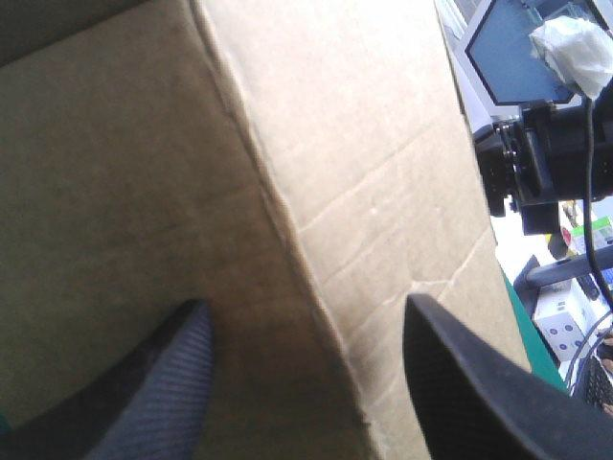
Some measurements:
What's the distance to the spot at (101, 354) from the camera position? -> Roughly 128 mm.
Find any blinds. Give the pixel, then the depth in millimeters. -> No blinds in view, so I can't say.
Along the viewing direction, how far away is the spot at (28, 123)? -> That's 111 mm.
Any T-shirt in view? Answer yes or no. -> no
